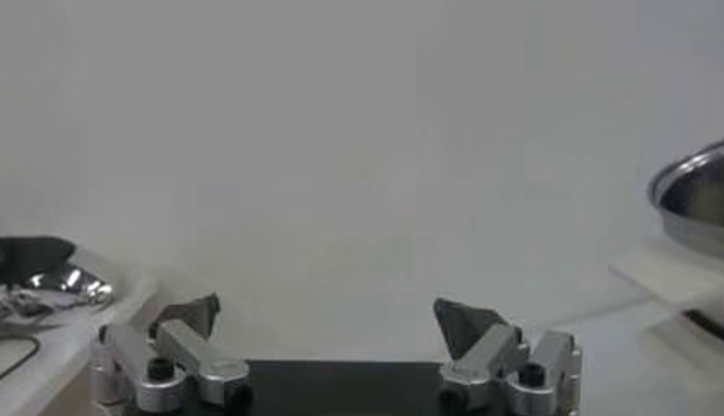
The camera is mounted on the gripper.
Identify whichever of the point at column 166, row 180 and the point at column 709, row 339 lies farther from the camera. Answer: point at column 166, row 180
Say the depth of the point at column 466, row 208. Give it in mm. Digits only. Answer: 701
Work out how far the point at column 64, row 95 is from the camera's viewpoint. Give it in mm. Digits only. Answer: 675
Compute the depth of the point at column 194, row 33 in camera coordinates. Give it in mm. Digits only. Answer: 659
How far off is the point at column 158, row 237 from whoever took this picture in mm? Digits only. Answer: 713
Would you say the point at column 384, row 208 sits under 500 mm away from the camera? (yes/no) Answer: no
